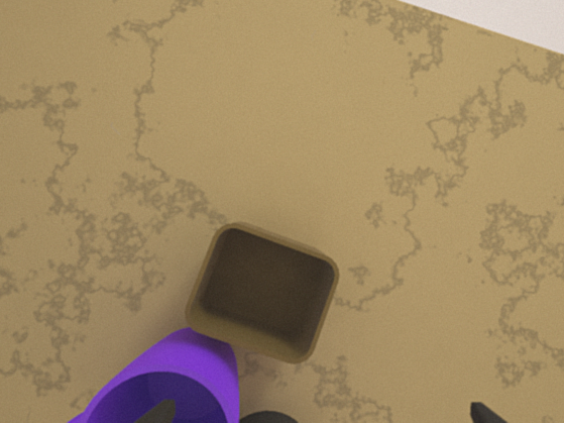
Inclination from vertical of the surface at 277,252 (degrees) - 90 deg
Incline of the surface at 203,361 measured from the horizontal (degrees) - 88 deg
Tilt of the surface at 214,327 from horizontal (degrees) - 89 deg
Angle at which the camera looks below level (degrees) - 88 deg
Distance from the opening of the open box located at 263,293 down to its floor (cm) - 5.4 cm
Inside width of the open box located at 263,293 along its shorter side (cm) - 5.5 cm
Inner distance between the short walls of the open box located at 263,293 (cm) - 6.8 cm
